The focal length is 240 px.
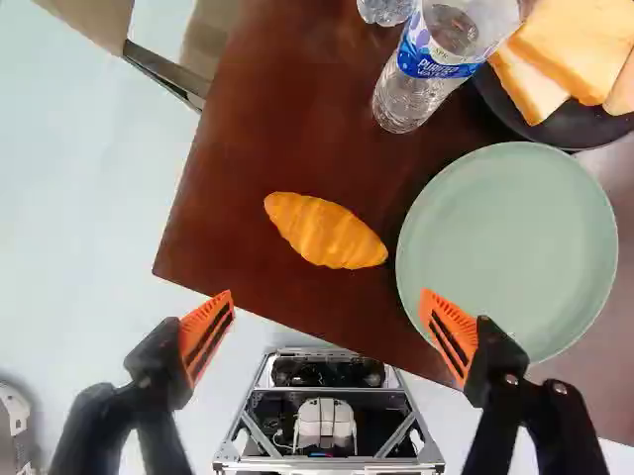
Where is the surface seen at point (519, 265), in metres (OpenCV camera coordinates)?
(0.230, 0.023, 0.280)

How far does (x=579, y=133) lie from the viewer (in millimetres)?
260

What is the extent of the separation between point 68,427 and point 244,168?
0.248 meters

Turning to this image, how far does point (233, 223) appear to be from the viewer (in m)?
0.283

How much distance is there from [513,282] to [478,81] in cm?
23.0

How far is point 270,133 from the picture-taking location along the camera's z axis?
272mm

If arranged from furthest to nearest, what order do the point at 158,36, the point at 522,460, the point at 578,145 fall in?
the point at 522,460
the point at 158,36
the point at 578,145

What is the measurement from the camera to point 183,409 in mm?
1145

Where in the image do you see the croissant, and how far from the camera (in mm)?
(326, 233), 237 mm

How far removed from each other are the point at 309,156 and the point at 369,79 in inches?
4.26

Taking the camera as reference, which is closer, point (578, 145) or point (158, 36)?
point (578, 145)

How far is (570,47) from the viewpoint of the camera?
221 millimetres

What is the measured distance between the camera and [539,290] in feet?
0.926

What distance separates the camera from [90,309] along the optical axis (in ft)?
3.557

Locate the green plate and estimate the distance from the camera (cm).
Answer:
(505, 247), 27.8 cm

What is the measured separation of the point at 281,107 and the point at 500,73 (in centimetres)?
24.2

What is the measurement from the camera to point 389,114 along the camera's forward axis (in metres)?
0.239

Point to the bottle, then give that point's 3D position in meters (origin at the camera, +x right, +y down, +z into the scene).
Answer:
(421, 79), at (0.070, -0.122, 0.172)

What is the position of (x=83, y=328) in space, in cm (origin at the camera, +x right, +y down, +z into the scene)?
(-113.7, 38.4, 109.4)

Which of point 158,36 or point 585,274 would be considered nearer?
point 585,274
